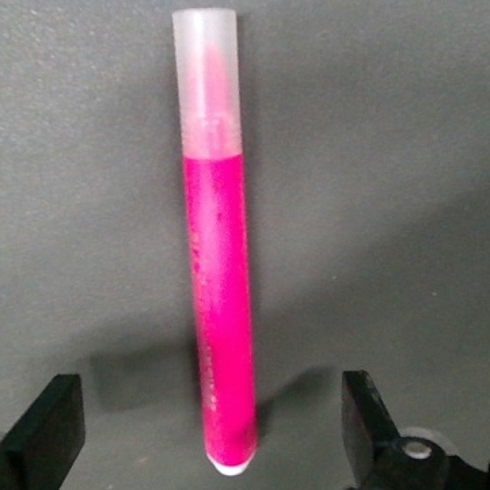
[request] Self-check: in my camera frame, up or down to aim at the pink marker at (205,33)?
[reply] Up.
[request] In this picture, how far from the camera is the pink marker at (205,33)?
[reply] 12.9 centimetres.
